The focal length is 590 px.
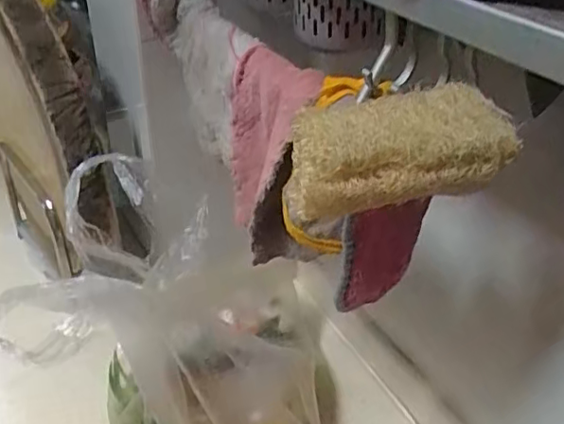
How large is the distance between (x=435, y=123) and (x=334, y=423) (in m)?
0.45

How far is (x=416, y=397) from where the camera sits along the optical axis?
2.060ft

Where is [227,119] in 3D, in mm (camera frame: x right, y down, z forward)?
(-43, -72, 462)

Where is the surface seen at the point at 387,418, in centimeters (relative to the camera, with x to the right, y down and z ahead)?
(11.3, 22.1, 63.1)

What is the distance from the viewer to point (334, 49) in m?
0.42

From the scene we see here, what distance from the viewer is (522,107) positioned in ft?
1.25

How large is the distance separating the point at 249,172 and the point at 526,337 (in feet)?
0.86

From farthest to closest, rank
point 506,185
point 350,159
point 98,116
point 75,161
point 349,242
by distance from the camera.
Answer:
point 98,116
point 75,161
point 506,185
point 349,242
point 350,159

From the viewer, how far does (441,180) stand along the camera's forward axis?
0.921ft

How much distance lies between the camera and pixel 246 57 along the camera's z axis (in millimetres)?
433

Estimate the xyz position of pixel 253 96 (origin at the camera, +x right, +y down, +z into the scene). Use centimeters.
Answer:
(-2.1, -8.5, 43.2)

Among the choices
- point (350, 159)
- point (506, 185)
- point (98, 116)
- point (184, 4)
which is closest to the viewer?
point (350, 159)

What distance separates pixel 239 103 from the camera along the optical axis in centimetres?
43.7

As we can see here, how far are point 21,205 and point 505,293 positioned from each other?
684 mm

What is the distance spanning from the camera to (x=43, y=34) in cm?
54.3

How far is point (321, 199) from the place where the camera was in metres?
0.27

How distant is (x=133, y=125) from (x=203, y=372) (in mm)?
656

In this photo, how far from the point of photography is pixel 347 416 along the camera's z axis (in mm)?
642

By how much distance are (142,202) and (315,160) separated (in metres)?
0.35

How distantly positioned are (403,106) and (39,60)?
44.2 cm

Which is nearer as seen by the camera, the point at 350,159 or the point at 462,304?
the point at 350,159

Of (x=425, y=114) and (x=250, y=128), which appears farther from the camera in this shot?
(x=250, y=128)

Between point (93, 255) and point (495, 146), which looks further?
point (93, 255)
